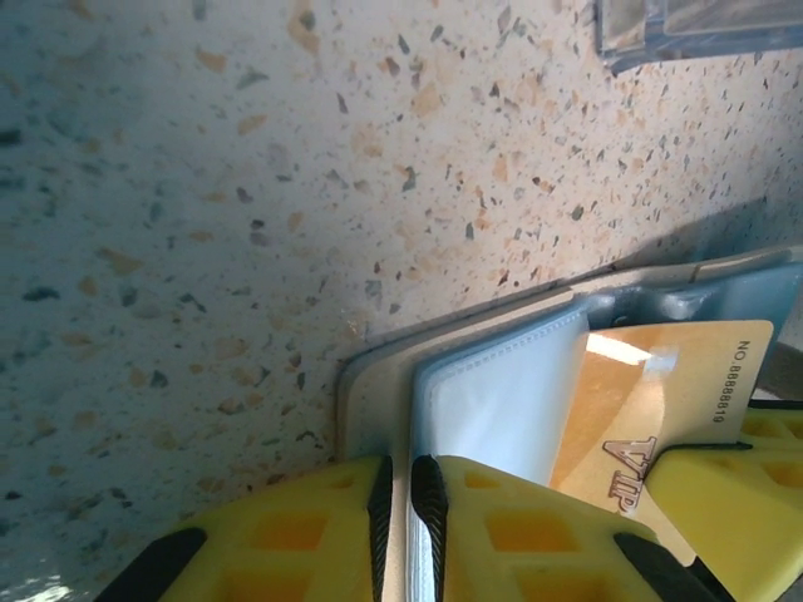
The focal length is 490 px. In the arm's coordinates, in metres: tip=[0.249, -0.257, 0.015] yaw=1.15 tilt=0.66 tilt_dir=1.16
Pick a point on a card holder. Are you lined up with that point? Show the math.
Card holder: pixel (483, 401)
Where the gripper would land if it went straight down: (408, 479)
Offset right in the picture: about 0.020 m
Offset up in the picture: about 0.009 m
Picture right, in the arm's axes = (cos(yaw), sin(yaw)) = (cos(1.15), sin(1.15)) = (0.408, 0.913)
Picture up, in the arm's axes = (-sin(yaw), cos(yaw)) = (-0.913, 0.408)
Move = offset right * picture right + offset up * picture up = 0.020 * (0.408, 0.913) + 0.009 * (-0.913, 0.408) = (0.000, 0.022) m
Goal = tip + move = (0.249, -0.257) + (0.000, 0.022) = (0.249, -0.235) m
Length of the move = sqrt(0.000^2 + 0.022^2) = 0.022 m
Lined up (within 0.02 m)? 0.022 >= 0.02, so no
